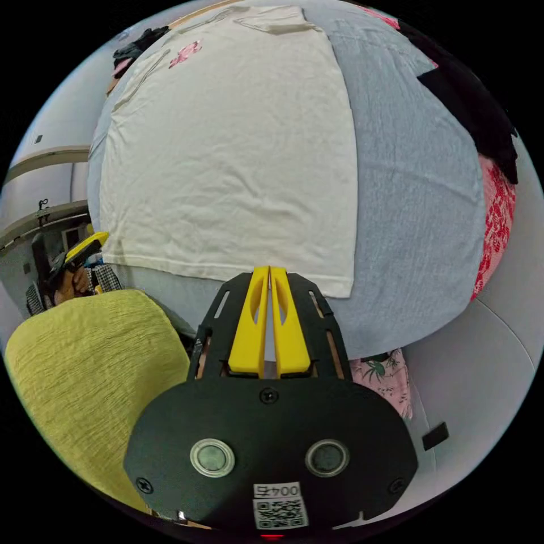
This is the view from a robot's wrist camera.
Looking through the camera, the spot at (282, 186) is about 20.1cm away.
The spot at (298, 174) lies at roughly 19.1cm from the camera.
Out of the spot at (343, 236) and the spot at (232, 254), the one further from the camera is the spot at (232, 254).
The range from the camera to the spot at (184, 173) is 22.1cm.
